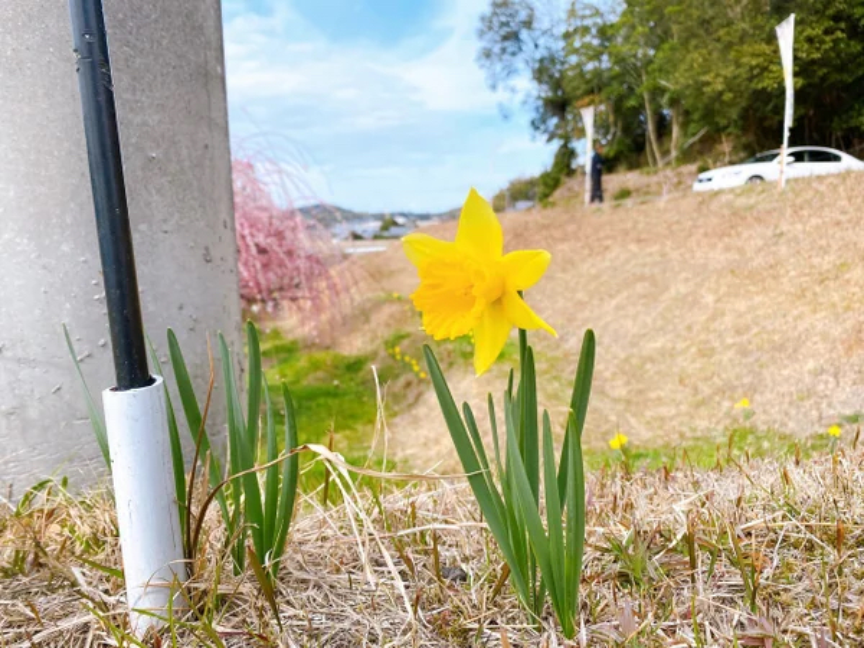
Query: Give the depth of the daffodil petal @ x=490, y=337 relative to the camera. (Unit: cm) Use a full sentence.
Result: The distance from the camera to the daffodil petal @ x=490, y=337 is 37.4 centimeters.
Query: i need the depth for the white plastic pipe @ x=146, y=500
(Unit: cm) Use a full sentence.
Result: The depth at the white plastic pipe @ x=146, y=500 is 38.4 centimeters.
Query: I'm trying to figure out if the yellow daffodil flower @ x=475, y=282 or pixel x=68, y=115 is closer to the camera. Which? Use a full sentence.
Result: Depth-wise, of the yellow daffodil flower @ x=475, y=282 and pixel x=68, y=115, the nearer is the yellow daffodil flower @ x=475, y=282.
Query: Which of pixel x=130, y=356 and pixel x=69, y=264 is at the front, depth-wise? Use a full sentence.
Result: Of pixel x=130, y=356 and pixel x=69, y=264, the camera is closer to pixel x=130, y=356.
Query: depth of pixel x=26, y=200
(Unit: cm) Use a full sentence.
Result: In this image, the depth of pixel x=26, y=200 is roughly 54.4 centimeters.
